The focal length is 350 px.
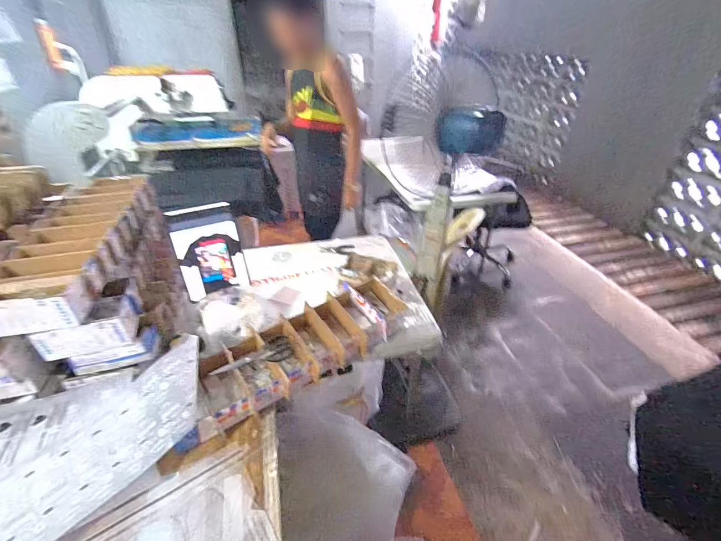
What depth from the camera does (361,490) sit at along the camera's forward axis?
1.197m

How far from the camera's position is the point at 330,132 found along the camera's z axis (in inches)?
65.79

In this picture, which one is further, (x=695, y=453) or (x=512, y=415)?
(x=512, y=415)

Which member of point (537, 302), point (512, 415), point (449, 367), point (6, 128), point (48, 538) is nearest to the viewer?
point (48, 538)

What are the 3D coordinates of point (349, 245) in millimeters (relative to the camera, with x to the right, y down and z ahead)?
(-45, -104, 1420)

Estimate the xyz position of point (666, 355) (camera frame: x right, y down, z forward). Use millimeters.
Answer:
(1868, 519, 2126)

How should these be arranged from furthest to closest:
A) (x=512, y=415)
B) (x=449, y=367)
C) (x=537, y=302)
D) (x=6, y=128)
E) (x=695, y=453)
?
(x=537, y=302), (x=449, y=367), (x=512, y=415), (x=6, y=128), (x=695, y=453)

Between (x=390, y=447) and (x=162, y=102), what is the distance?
200.7cm

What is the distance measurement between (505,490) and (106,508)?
1393mm

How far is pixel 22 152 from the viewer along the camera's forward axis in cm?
137.1

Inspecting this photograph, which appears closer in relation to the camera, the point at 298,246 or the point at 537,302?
the point at 298,246

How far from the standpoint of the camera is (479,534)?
4.282ft

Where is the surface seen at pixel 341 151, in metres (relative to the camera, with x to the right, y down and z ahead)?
(-0.094, -0.581, 1.698)

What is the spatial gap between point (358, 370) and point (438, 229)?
0.634m

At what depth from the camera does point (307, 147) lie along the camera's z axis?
67.26 inches

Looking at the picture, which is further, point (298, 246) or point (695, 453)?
point (298, 246)

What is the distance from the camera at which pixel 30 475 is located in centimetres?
61.1

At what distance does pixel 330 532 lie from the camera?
1.143 meters

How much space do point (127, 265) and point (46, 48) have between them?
1745 mm

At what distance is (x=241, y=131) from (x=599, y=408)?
2.518 m

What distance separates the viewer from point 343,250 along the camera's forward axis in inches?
56.06

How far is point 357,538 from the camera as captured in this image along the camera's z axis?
1140 millimetres

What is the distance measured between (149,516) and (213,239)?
63.8cm
